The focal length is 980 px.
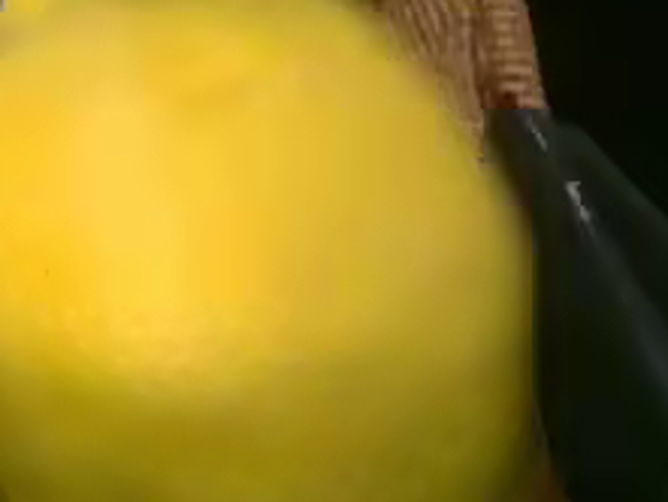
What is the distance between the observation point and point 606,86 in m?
0.281

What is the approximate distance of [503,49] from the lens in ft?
0.646

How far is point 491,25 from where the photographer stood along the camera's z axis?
7.81 inches

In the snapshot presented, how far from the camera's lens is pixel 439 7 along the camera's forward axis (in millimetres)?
212

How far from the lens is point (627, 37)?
0.931ft

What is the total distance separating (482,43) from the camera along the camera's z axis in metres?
0.200

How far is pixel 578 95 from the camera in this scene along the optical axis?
279 mm
